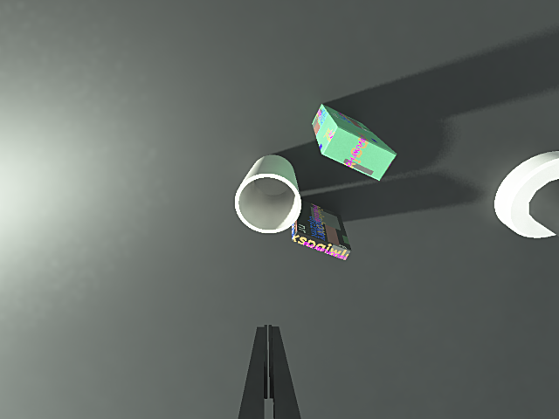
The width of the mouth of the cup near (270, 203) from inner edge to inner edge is 50 millimeters.
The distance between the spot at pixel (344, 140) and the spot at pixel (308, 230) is 103 millimeters.
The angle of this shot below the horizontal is 63 degrees.
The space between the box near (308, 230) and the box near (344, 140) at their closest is 77 millimeters.
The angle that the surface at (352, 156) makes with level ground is 0 degrees.
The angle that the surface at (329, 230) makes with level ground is 90 degrees.
